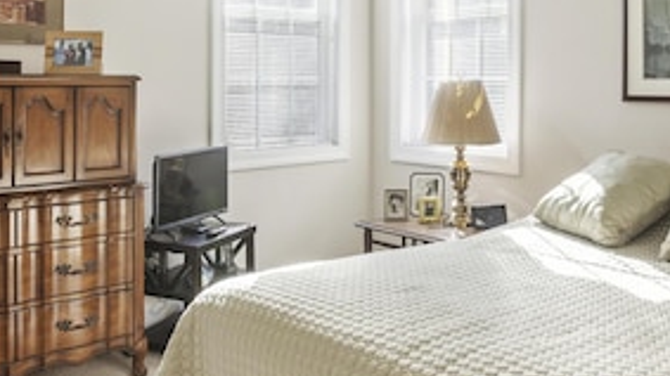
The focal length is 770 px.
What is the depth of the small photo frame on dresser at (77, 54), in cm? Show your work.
Edges: (44, 52), (103, 52)
Physical size: about 24.9 cm
Size in the image = 103 - 44 = 59 px
Depth = focal length * physical size / size in the image = 770 * 24.9 / 59 = 325.0 cm
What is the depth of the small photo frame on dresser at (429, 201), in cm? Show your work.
Edges: (427, 171), (427, 224)
Physical size: about 27.2 cm
Size in the image = 224 - 171 = 53 px
Depth = focal length * physical size / size in the image = 770 * 27.2 / 53 = 395.2 cm
